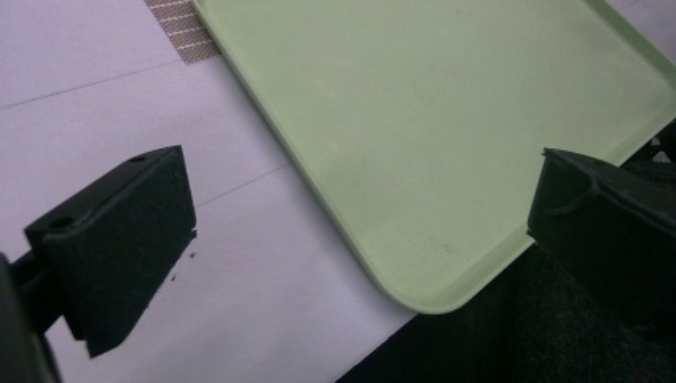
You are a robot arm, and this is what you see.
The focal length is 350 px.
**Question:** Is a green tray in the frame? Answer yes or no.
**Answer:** yes

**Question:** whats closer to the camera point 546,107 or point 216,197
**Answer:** point 216,197

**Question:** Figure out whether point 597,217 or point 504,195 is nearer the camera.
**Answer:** point 597,217

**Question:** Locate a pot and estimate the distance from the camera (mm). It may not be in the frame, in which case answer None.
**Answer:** None

